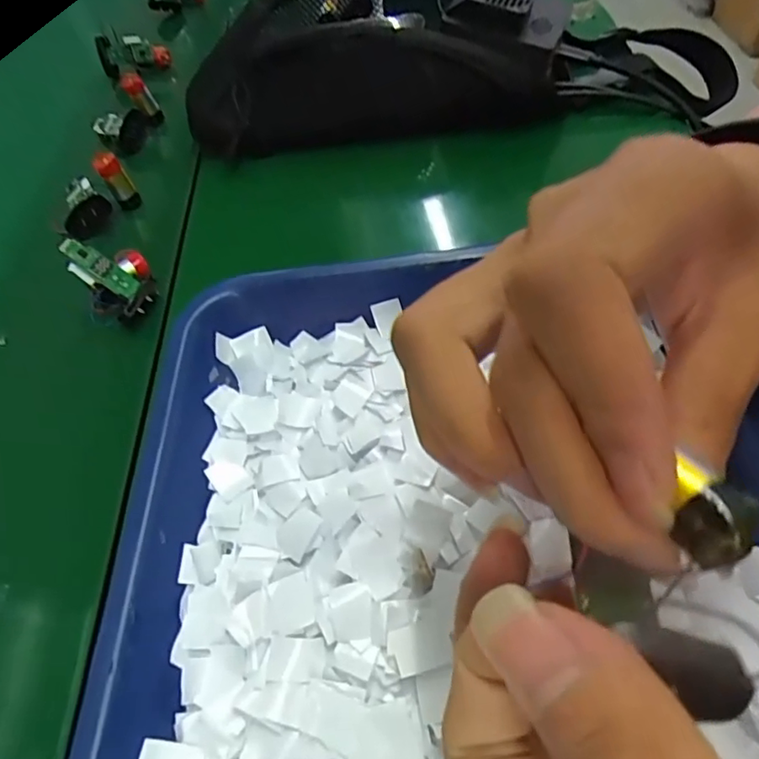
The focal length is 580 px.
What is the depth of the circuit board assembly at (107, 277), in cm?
34.0
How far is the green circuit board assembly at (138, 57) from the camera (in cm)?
52.1
